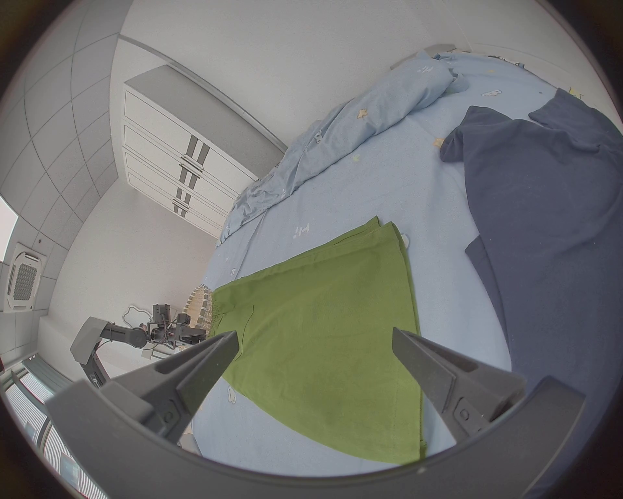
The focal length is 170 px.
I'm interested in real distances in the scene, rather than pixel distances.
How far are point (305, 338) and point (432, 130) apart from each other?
0.424m

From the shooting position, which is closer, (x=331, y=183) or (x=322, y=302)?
(x=322, y=302)

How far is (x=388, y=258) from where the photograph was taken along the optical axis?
0.645ft

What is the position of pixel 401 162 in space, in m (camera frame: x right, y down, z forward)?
(0.166, -0.160, 0.263)

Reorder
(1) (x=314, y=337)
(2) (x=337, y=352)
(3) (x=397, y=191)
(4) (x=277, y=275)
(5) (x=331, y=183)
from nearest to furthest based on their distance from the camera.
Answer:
(2) (x=337, y=352) < (1) (x=314, y=337) < (3) (x=397, y=191) < (4) (x=277, y=275) < (5) (x=331, y=183)

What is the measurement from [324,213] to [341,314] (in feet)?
0.741

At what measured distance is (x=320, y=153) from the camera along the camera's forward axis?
1.579 ft

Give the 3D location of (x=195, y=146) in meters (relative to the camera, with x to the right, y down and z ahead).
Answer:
(-0.924, -0.831, 1.051)

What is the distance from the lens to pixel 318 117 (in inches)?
46.87

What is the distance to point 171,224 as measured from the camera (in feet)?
7.021

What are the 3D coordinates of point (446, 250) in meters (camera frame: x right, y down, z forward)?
(0.148, 0.000, 0.152)

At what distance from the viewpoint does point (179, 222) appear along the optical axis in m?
2.142

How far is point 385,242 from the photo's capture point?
0.204 m

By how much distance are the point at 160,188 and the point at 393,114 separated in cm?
241.0

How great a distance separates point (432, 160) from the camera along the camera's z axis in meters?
0.211

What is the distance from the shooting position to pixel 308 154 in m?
0.522

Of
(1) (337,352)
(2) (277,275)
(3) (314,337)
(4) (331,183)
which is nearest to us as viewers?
(1) (337,352)

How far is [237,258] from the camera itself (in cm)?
68.1

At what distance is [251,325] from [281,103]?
1609mm

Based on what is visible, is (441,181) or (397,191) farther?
(397,191)

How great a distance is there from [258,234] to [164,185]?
6.186ft

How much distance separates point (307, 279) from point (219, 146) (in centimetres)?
134.2

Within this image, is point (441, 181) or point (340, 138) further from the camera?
point (340, 138)
